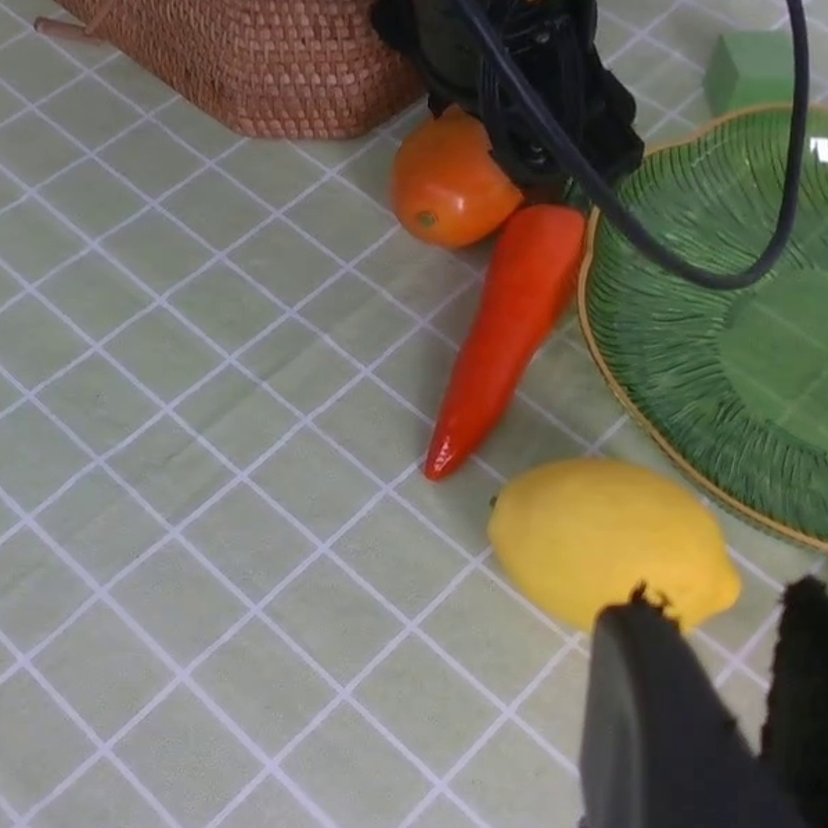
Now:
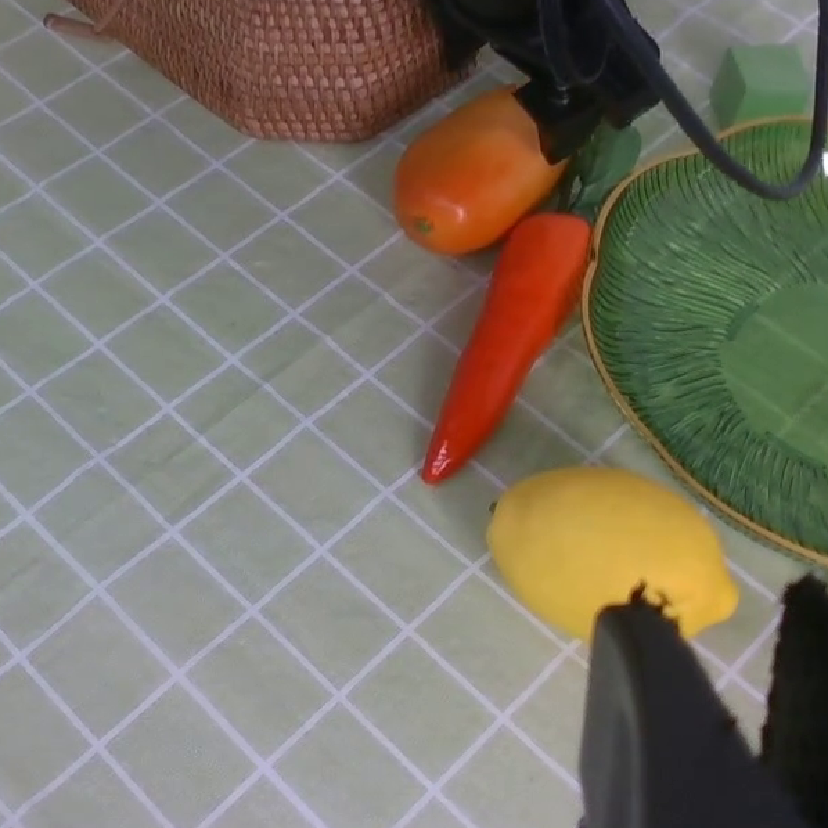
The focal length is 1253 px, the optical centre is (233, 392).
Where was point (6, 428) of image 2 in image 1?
[5, 433]
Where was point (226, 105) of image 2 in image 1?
[218, 105]
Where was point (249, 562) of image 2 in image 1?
[252, 562]
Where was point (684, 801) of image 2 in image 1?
on the gripper
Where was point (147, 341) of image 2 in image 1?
[144, 342]
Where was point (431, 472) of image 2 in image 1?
[433, 469]
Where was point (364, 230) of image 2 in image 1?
[360, 226]
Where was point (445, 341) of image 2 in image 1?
[442, 336]
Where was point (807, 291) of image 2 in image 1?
[804, 277]
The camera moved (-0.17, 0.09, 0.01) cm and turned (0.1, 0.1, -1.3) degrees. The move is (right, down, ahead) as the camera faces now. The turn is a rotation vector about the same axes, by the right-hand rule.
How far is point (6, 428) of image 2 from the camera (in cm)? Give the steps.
Match in image 1: (5, 433)
Lens distortion: small
With the camera's turn undone = (5, 433) rotated by (-0.1, -0.1, 1.3) degrees = (2, 430)
Disparity in x = 2 - 6 = -4 px, too small to triangulate
Depth: about 55.0 cm
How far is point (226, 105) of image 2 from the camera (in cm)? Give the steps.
Match in image 1: (218, 105)
Lens distortion: small
With the camera's turn undone = (218, 105) rotated by (-0.1, -0.1, 1.3) degrees = (222, 107)
Disparity in x = 222 - 226 = -4 px, too small to triangulate
Depth: about 64.8 cm
